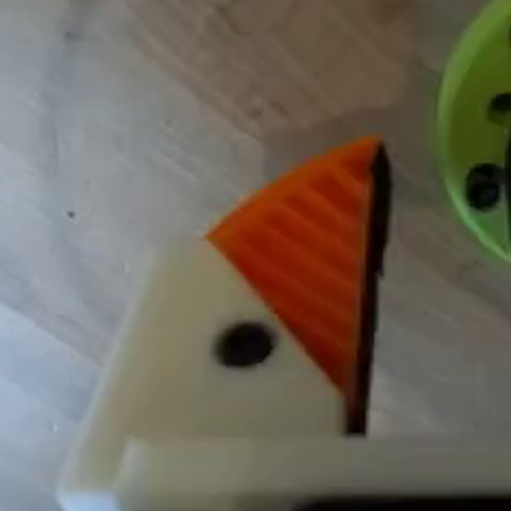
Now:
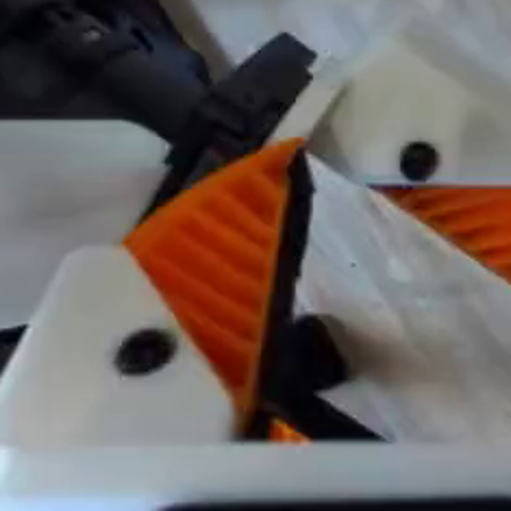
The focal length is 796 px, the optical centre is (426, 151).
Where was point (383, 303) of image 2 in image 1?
out of view
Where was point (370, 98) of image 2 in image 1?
out of view
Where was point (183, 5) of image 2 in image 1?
out of view
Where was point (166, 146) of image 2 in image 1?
out of view
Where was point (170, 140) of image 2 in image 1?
out of view
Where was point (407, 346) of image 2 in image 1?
out of view
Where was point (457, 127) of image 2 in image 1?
out of view
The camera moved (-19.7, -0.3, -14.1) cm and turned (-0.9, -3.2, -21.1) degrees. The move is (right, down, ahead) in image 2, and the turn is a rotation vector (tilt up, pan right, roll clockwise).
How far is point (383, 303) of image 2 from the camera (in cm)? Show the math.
In image 1: out of view, so can't triangulate
Depth by eye ≈ 44.2 cm
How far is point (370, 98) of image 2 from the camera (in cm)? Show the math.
In image 1: out of view, so can't triangulate
Depth by eye ≈ 20.0 cm
